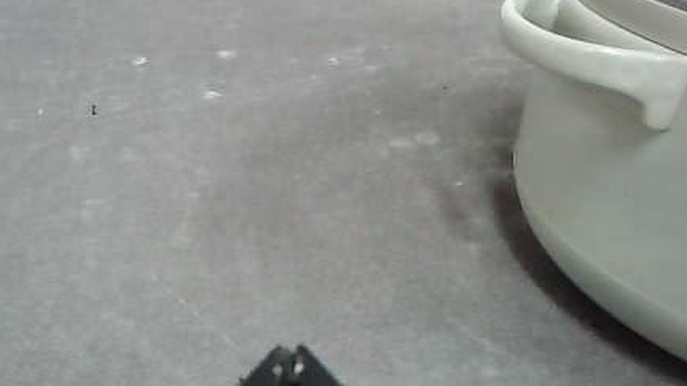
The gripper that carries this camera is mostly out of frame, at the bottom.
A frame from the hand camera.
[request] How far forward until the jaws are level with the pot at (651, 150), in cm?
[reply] 11.5 cm.
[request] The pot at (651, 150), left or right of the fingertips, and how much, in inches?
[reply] Right by 4.6 in.
